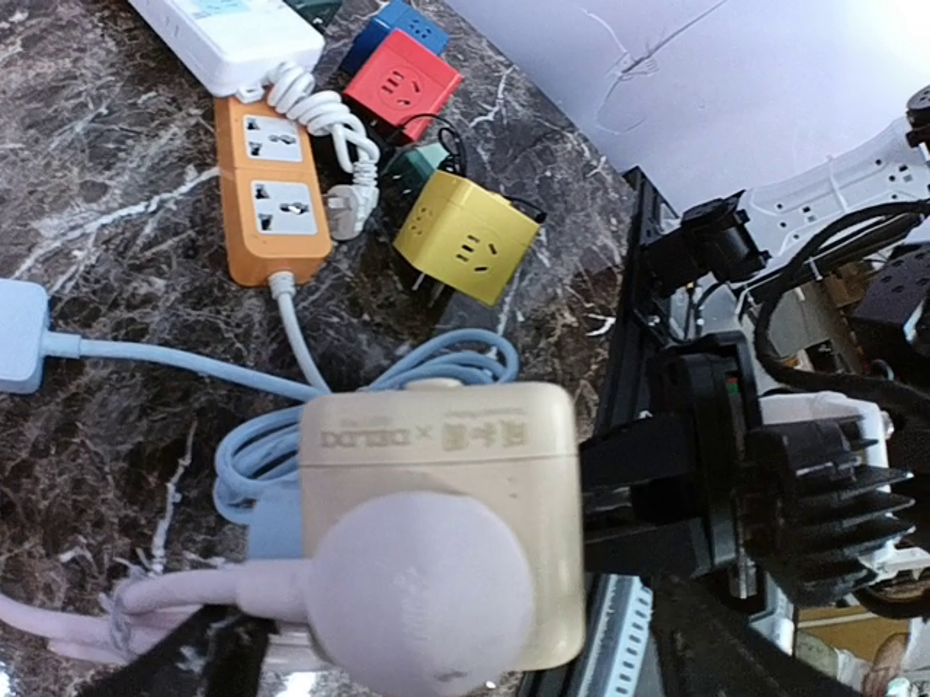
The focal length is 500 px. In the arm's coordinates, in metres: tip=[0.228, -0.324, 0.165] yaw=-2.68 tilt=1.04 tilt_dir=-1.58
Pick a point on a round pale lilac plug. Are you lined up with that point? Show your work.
Round pale lilac plug: at (422, 596)
Where the gripper would land if it went straight down: (261, 584)
Gap right in the image ≈ -0.023 m (measured in the arm's xy plane; from this camera angle, the point appears right of the landing spot)
Gap up in the image ≈ 0.005 m (measured in the arm's xy plane; from this camera angle, the point appears below the landing spot)
Image right, in the arm's axes = (cos(yaw), sin(yaw)) = (cos(-2.68), sin(-2.68)) = (-0.895, -0.445)
Image up, in the arm's axes = (-sin(yaw), cos(yaw)) = (0.445, -0.895)
Move = gap right · image right + gap up · image up = -0.023 · (-0.895, -0.445) + 0.005 · (0.445, -0.895) = (0.023, 0.006) m
Goal = tip + move = (0.228, -0.324) + (0.023, 0.006) = (0.251, -0.318) m
Length of the move = √(0.023² + 0.006²) = 0.024 m
Lined up (within 0.02 m)? 0.024 ≥ 0.02, so no
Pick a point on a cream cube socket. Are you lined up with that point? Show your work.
Cream cube socket: at (441, 447)
Where the gripper would land if it went straight down: (261, 584)
Gap right in the image ≈ -0.013 m (measured in the arm's xy plane; from this camera angle, the point appears right of the landing spot)
Gap up in the image ≈ 0.032 m
Image right, in the arm's axes = (cos(yaw), sin(yaw)) = (cos(-2.68), sin(-2.68)) = (-0.895, -0.445)
Image up, in the arm's axes = (-sin(yaw), cos(yaw)) = (0.445, -0.895)
Move = gap right · image right + gap up · image up = -0.013 · (-0.895, -0.445) + 0.032 · (0.445, -0.895) = (0.026, -0.023) m
Goal = tip + move = (0.228, -0.324) + (0.026, -0.023) = (0.254, -0.347) m
Length of the move = √(0.026² + (-0.023)²) = 0.035 m
Lined up (within 0.02 m)? 0.035 ≥ 0.02, so no
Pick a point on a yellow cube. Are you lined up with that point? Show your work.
Yellow cube: at (465, 240)
Where the gripper would land if it went straight down: (261, 584)
Gap right in the image ≈ 0.075 m
Gap up in the image ≈ 0.186 m
Image right, in the arm's axes = (cos(yaw), sin(yaw)) = (cos(-2.68), sin(-2.68)) = (-0.895, -0.445)
Image up, in the arm's axes = (-sin(yaw), cos(yaw)) = (0.445, -0.895)
Move = gap right · image right + gap up · image up = 0.075 · (-0.895, -0.445) + 0.186 · (0.445, -0.895) = (0.016, -0.200) m
Goal = tip + move = (0.228, -0.324) + (0.016, -0.200) = (0.244, -0.524) m
Length of the move = √(0.016² + (-0.200)²) = 0.201 m
Lined up (within 0.02 m)? 0.201 ≥ 0.02, so no
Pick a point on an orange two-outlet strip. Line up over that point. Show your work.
Orange two-outlet strip: at (269, 189)
Where the gripper would land if it went straight down: (261, 584)
Gap right in the image ≈ -0.034 m
Gap up in the image ≈ 0.192 m
Image right, in the arm's axes = (cos(yaw), sin(yaw)) = (cos(-2.68), sin(-2.68)) = (-0.895, -0.445)
Image up, in the arm's axes = (-sin(yaw), cos(yaw)) = (0.445, -0.895)
Move = gap right · image right + gap up · image up = -0.034 · (-0.895, -0.445) + 0.192 · (0.445, -0.895) = (0.116, -0.157) m
Goal = tip + move = (0.228, -0.324) + (0.116, -0.157) = (0.344, -0.481) m
Length of the move = √(0.116² + (-0.157)²) = 0.195 m
Lined up before moving (within 0.02 m)? 0.195 ≥ 0.02, so no
